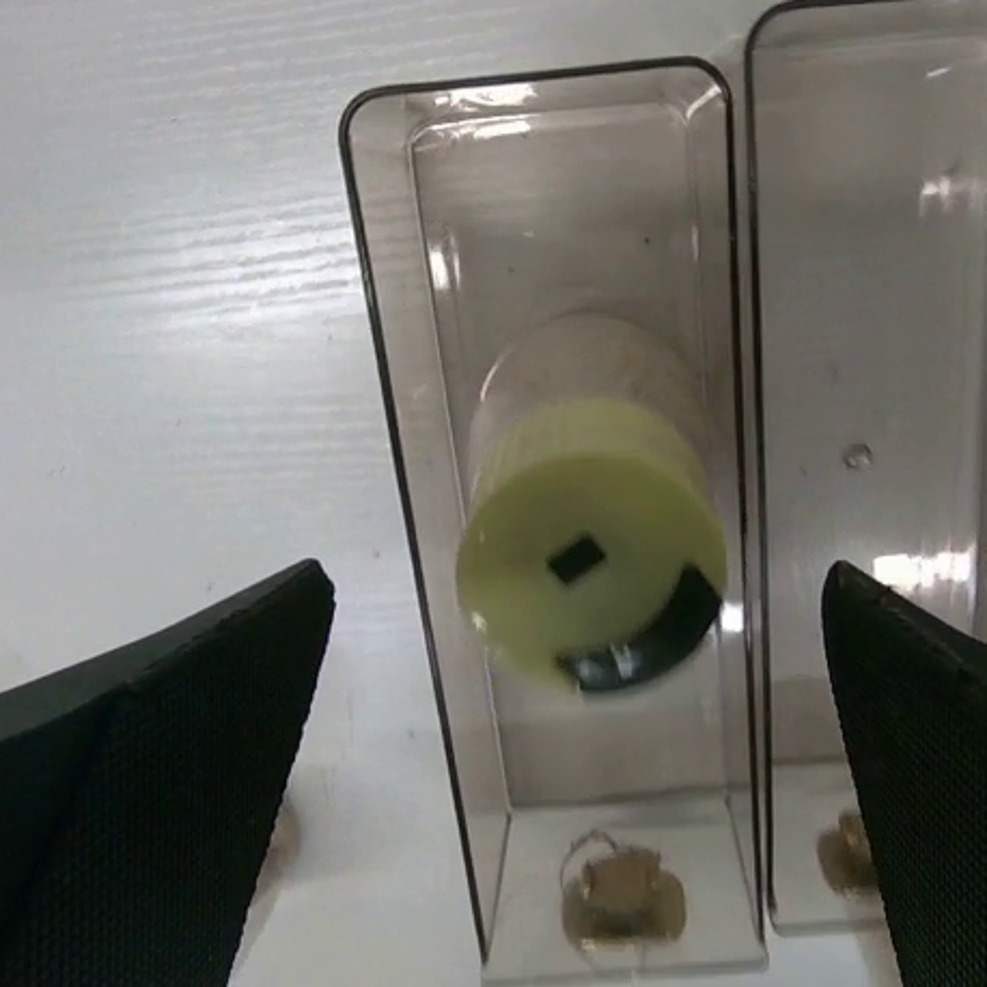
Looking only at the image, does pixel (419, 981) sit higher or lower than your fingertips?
lower
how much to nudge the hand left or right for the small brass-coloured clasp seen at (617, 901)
10 millimeters right
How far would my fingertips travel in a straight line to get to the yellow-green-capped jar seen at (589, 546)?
10 millimeters
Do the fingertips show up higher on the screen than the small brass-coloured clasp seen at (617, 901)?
yes
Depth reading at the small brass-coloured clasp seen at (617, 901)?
257 millimeters
